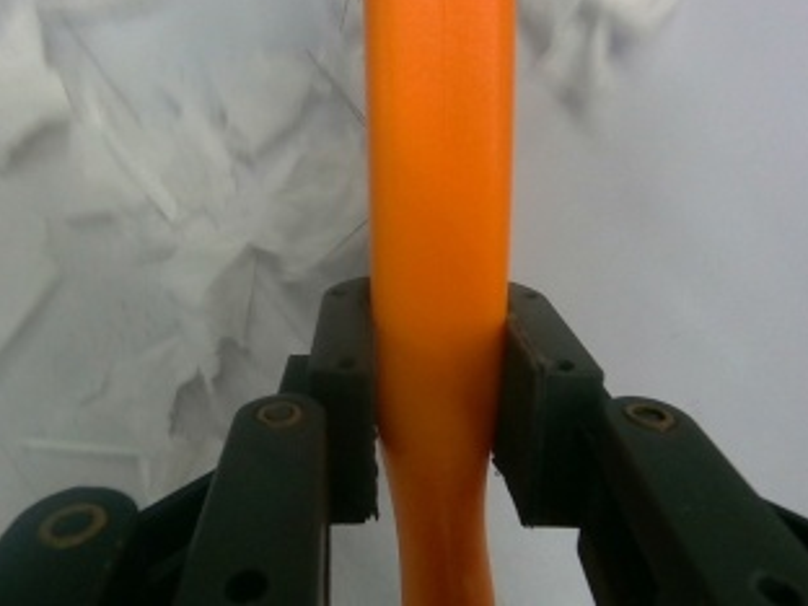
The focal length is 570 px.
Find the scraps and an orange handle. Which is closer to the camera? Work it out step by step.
Scraps: at (94, 218), depth ~ 17.2 cm
Orange handle: at (441, 179), depth ~ 8.3 cm
Depths: 8.3 < 17.2
Answer: orange handle
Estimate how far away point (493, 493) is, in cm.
17.2
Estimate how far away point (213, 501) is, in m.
0.06
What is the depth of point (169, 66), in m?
0.18
